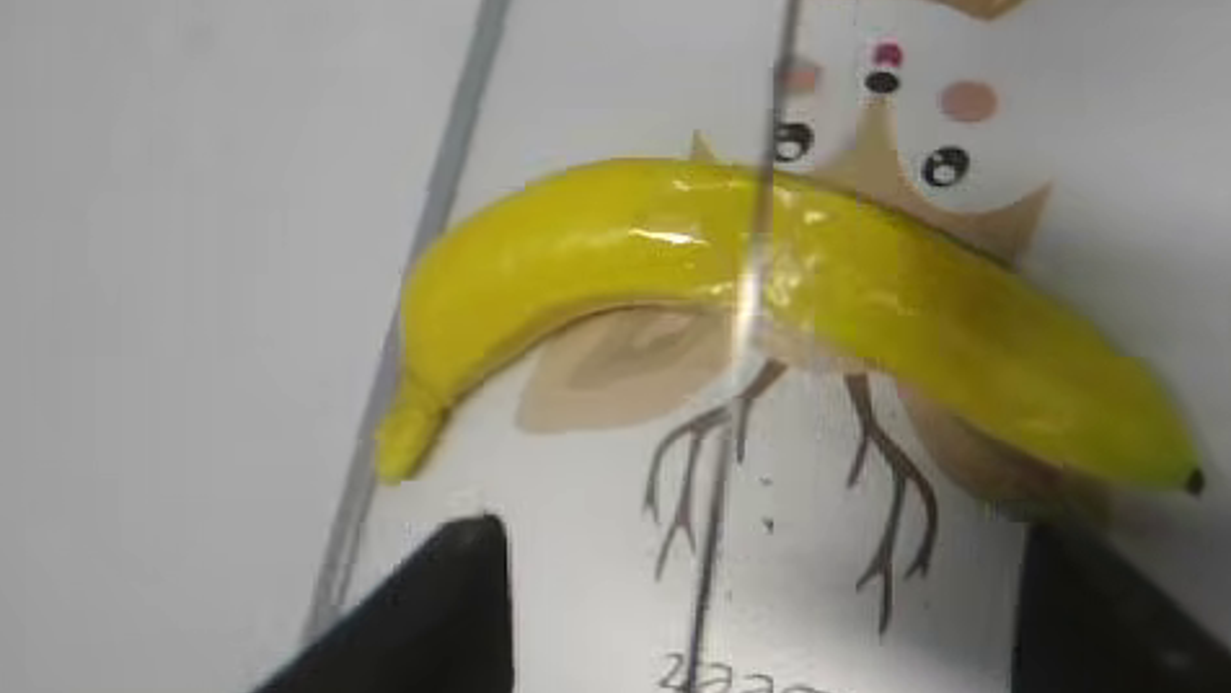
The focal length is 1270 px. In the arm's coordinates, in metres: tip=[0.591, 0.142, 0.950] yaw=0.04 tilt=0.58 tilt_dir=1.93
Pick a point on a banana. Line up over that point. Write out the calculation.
Banana: pixel (603, 236)
Spot straight below the gripper: (902, 561)
Offset right in the image ≈ -0.061 m
Offset up in the image ≈ 0.070 m
Image right, in the arm's axes = (cos(yaw), sin(yaw)) = (cos(0.04), sin(0.04)) = (0.999, 0.040)
Image up, in the arm's axes = (-sin(yaw), cos(yaw)) = (-0.040, 0.999)
Move = offset right · image right + offset up · image up = -0.061 · (0.999, 0.040) + 0.070 · (-0.040, 0.999) = (-0.064, 0.067) m
Goal = tip + move = (0.591, 0.142) + (-0.064, 0.067) = (0.527, 0.209) m
Distance to move = √((-0.064)² + 0.067²) = 0.093 m
Already lined up (within 0.02 m)? 0.093 ≥ 0.02, so no
